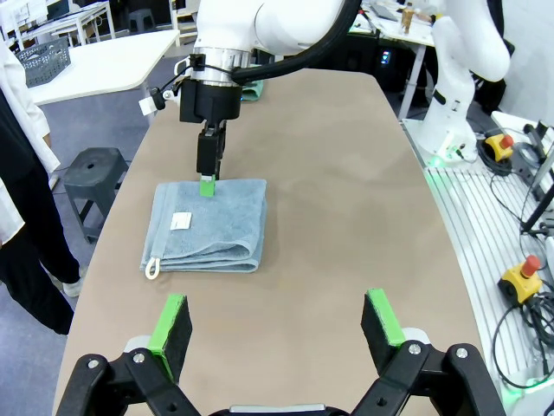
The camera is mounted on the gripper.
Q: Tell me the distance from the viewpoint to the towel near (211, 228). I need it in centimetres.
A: 49
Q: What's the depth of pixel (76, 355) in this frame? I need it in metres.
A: 0.34
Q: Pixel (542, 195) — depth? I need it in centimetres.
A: 73
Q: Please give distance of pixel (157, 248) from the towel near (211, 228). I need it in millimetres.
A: 90
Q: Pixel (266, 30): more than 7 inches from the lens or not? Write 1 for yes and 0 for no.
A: 1
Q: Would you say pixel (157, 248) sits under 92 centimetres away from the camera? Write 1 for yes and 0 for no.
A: 1
